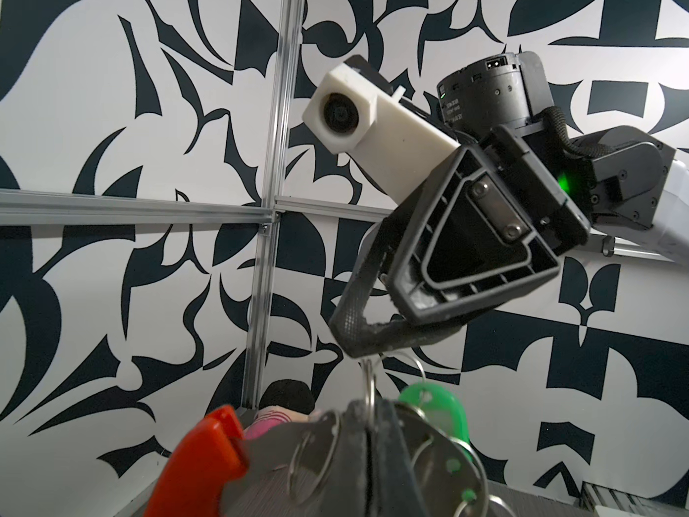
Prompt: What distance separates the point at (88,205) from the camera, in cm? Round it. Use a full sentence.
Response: The estimated depth of the point at (88,205) from the camera is 40 centimeters.

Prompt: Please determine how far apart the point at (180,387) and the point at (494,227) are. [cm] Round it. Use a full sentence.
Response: Measured point to point, the point at (180,387) and the point at (494,227) are 66 centimeters apart.

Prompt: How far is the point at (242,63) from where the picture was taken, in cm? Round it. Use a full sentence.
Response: The range from the camera to the point at (242,63) is 64 centimeters.

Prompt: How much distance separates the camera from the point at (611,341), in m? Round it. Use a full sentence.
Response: The point at (611,341) has a depth from the camera of 0.62 meters.

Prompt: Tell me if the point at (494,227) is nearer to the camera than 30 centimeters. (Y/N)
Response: Y

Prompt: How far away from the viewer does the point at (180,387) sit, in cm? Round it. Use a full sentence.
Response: From where the picture was taken, the point at (180,387) is about 64 centimeters away.

